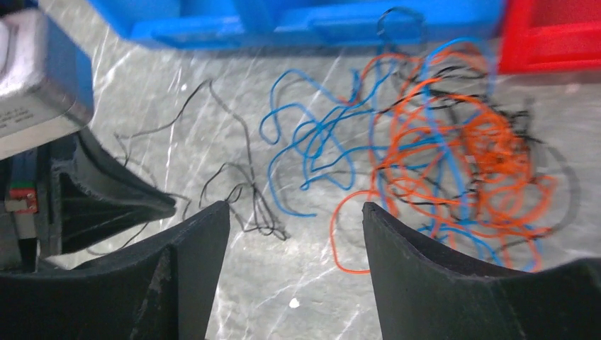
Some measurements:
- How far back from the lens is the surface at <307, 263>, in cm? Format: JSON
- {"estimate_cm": 27.1}
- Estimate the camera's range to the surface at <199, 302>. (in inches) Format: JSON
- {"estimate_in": 4.3}
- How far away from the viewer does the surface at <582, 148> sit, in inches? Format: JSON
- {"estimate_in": 7.7}
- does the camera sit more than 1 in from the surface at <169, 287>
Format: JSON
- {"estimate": true}
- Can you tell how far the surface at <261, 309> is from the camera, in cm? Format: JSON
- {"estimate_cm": 29.0}
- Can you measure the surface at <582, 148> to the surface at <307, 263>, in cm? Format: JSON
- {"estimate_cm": 21.5}
